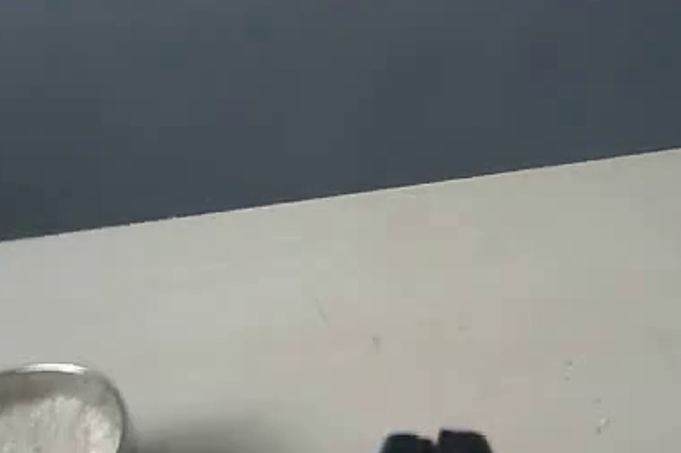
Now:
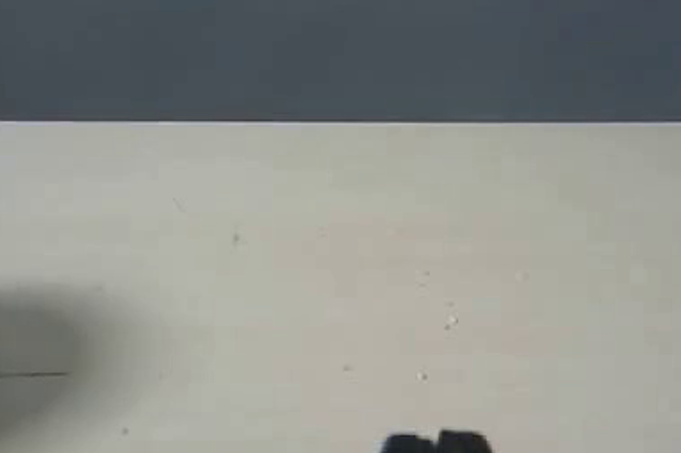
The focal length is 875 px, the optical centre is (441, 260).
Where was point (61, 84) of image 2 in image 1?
[187, 164]
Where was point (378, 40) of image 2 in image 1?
[483, 79]
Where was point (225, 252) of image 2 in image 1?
[368, 367]
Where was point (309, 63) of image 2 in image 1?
[417, 111]
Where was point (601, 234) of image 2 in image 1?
out of view
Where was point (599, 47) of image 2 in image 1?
out of view
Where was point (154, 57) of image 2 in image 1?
[269, 127]
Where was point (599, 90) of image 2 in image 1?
out of view
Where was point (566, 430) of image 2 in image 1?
out of view
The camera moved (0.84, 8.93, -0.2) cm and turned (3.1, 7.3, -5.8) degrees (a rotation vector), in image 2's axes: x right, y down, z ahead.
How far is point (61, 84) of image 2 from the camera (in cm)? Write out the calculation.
Match in image 1: (187, 164)
Lens distortion: small
Corrected for the turn = (187, 164) rotated by (-3.1, -7.3, 5.8) degrees = (72, 176)
Shift in y = 176 - 84 = 92 px
Pixels from centre = 176 - 260 = -84 px
Depth = (focal length * move down - pixels from centre * move ahead) / shift = (875 * 8.93 - (-84) * (-0.2)) / 92 = (7813.75 - 16.8) / 92 = 7796.95 / 92 = 84.7 cm
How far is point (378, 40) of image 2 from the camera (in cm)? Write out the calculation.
Match in image 1: (483, 79)
Lens distortion: small
Corrected for the turn = (483, 79) rotated by (-3.1, -7.3, 5.8) degrees = (387, 127)
Shift in y = 127 - 40 = 87 px
Pixels from centre = 127 - 260 = -133 px
Depth = (focal length * move down - pixels from centre * move ahead) / shift = (875 * 8.93 - (-133) * (-0.2)) / 87 = (7813.75 - 26.6) / 87 = 7787.15 / 87 = 89.5 cm
